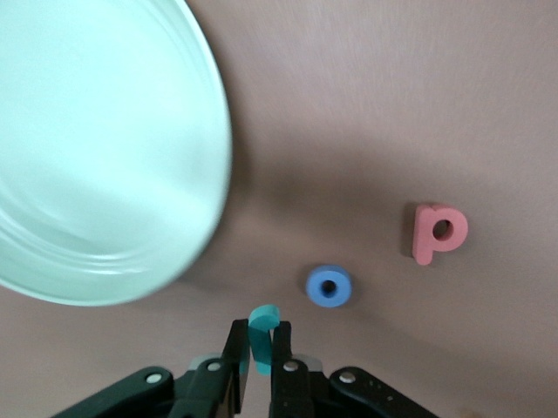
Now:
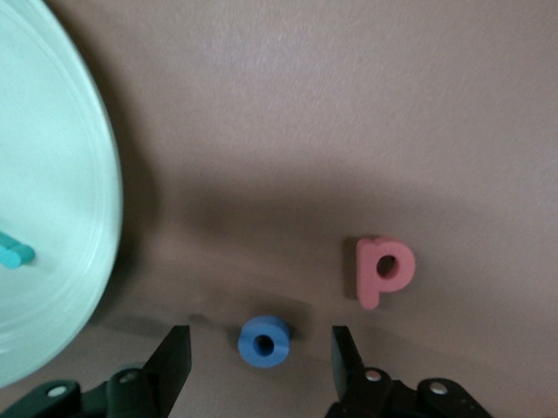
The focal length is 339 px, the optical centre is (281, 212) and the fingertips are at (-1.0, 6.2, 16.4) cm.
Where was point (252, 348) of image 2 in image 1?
[318, 290]
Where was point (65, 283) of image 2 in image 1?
[172, 229]
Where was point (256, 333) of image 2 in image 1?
[323, 278]
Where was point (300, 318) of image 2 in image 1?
[361, 269]
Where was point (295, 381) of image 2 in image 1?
[352, 322]
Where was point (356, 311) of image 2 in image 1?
[410, 266]
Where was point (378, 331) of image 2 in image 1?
[429, 285]
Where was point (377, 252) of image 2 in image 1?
[435, 216]
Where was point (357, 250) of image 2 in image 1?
[417, 214]
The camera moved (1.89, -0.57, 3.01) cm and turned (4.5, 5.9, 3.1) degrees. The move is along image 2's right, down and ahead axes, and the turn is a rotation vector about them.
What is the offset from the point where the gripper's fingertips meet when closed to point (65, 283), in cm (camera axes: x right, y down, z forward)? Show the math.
Match in image 1: (172, 229)
Lens distortion: small
Corrected for the turn = (172, 229) rotated by (-4.5, -5.9, -3.1) degrees = (133, 264)
Shift in x = 133 − 65 = 68 px
Pixels from centre = 133 − 281 = -148 px
Depth = (focal length × move right − pixels from centre × move ahead) ÷ shift = (339 × 1.89 − (-148) × 3.01) ÷ 68 = (640.71 − (-445.48)) ÷ 68 = 1086.19 ÷ 68 = 16.0 cm
Right of the camera = (x − centre x) × depth ÷ focal length = (65 − 281) × 16.0 ÷ 339 = -10.2 cm
Down from the camera = (y − centre y) × depth ÷ focal length = (283 − 212) × 16.0 ÷ 339 = 3.4 cm
From the fingertips = (right, down, depth) − fingertips = (-10.2, 3.4, 16.0) − (-1.0, 6.2, 16.4) = (-9.2, -2.8, -0.4) cm
Would closing now pinch that exact spot? no
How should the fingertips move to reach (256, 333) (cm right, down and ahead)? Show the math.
Match in image 1: (323, 278)
Lens distortion: small
Corrected for the turn = (323, 278) rotated by (-4.5, -5.9, -3.1) degrees = (293, 304)
Shift in x = 293 − 256 = 37 px
Pixels from centre = 293 − 281 = 12 px
Depth = (focal length × move right − pixels from centre × move ahead) ÷ shift = (339 × 1.89 − 12 × 3.01) ÷ 37 = (640.71 − 36.12) ÷ 37 = 604.59 ÷ 37 = 16.3 cm
Right of the camera = (x − centre x) × depth ÷ focal length = (256 − 281) × 16.3 ÷ 339 = -1.2 cm
Down from the camera = (y − centre y) × depth ÷ focal length = (333 − 212) × 16.3 ÷ 339 = 5.8 cm
From the fingertips = (right, down, depth) − fingertips = (-1.2, 5.8, 16.3) − (-1.0, 6.2, 16.4) = (-0.2, -0.4, -0.1) cm
Would closing now pinch that exact spot? yes
